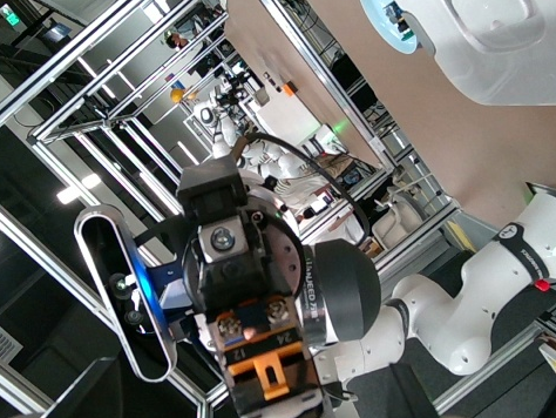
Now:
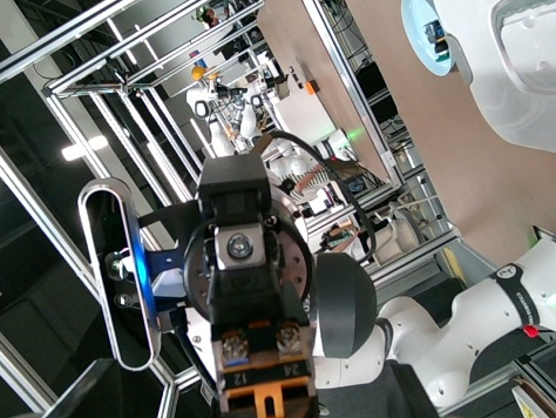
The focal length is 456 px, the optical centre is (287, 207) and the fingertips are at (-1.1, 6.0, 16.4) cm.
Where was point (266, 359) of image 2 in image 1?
[259, 332]
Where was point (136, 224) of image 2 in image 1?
[133, 244]
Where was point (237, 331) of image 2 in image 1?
[229, 312]
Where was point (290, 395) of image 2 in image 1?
[288, 361]
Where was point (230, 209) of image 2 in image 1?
[209, 208]
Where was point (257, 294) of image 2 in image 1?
[243, 276]
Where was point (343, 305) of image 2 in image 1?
[346, 288]
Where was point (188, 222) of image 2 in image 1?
[181, 233]
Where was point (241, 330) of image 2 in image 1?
[232, 310]
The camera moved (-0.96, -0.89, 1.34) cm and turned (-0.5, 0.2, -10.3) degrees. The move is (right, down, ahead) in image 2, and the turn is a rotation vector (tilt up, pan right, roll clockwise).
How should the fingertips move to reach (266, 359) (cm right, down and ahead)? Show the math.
Same point in image 1: (259, 332)
Lens distortion: small
Without the rotation = (259, 332) rotated by (0.5, -0.2, 10.3) degrees = (236, 321)
Disparity in y = 321 - 359 = -38 px
Pixels from centre = 321 - 207 = 114 px
Depth = (focal length * move down - pixels from centre * move ahead) / disparity = (456 * (-0.89) - 114 * 1.34) / (-38) = (-405.84 - 152.76) / (-38) = -558.6 / (-38) = 14.7 cm
Right of the camera = (x - centre x) * depth / focal length = (266 - 287) * 14.7 / 456 = -0.7 cm
Down from the camera = (y - centre y) * depth / focal length = (359 - 207) * 14.7 / 456 = 4.9 cm
Offset = (right, down, depth) - fingertips = (-0.7, 4.9, 14.7) - (-1.1, 6.0, 16.4) = (0.4, -1.1, -1.7) cm
Between the fingers? maybe
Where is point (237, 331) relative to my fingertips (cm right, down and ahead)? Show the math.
Same point in image 1: (229, 312)
Lens distortion: small
Without the rotation = (229, 312) rotated by (0.5, -0.2, 10.3) degrees = (210, 296)
Disparity in y = 296 - 331 = -35 px
Pixels from centre = 296 - 207 = 89 px
Depth = (focal length * move down - pixels from centre * move ahead) / disparity = (456 * (-0.89) - 89 * 1.34) / (-35) = (-405.84 - 119.26) / (-35) = -525.1 / (-35) = 15.0 cm
Right of the camera = (x - centre x) * depth / focal length = (237 - 287) * 15.0 / 456 = -1.6 cm
Down from the camera = (y - centre y) * depth / focal length = (331 - 207) * 15.0 / 456 = 4.1 cm
Offset = (right, down, depth) - fingertips = (-1.6, 4.1, 15.0) - (-1.1, 6.0, 16.4) = (-0.5, -1.9, -1.4) cm
Between the fingers? no
